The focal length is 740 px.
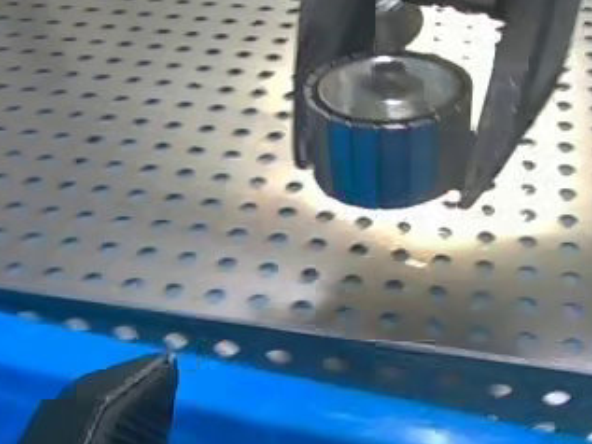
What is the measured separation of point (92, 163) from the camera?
31.1 centimetres

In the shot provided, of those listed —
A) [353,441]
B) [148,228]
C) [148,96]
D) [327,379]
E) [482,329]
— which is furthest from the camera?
[148,96]

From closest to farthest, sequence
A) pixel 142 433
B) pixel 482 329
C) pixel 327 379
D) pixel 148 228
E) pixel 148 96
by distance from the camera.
pixel 142 433, pixel 327 379, pixel 482 329, pixel 148 228, pixel 148 96

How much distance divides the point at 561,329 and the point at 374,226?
0.078 m

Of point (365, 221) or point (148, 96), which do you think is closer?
point (365, 221)

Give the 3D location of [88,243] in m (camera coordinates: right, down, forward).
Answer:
(-0.077, 0.009, 0.274)

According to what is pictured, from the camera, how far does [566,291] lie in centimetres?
24.8

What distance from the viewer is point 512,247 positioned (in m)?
0.266

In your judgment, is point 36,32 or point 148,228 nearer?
point 148,228

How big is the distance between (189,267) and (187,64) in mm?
139

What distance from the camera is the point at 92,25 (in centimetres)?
40.0

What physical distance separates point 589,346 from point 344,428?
124mm

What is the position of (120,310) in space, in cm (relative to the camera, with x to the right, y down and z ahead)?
(-4.7, 2.4, 19.5)

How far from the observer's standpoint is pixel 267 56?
1.212 feet

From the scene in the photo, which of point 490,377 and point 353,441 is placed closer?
point 353,441

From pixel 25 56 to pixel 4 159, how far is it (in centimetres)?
8.6

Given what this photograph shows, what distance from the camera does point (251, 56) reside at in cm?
36.9

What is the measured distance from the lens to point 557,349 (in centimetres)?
23.0

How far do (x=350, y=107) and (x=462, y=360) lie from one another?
0.223 ft

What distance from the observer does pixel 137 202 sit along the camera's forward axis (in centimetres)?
29.0

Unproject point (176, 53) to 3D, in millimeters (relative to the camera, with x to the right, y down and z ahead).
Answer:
(-59, -82, 374)

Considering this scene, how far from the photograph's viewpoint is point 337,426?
140 mm

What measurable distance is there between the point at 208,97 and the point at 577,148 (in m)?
0.164
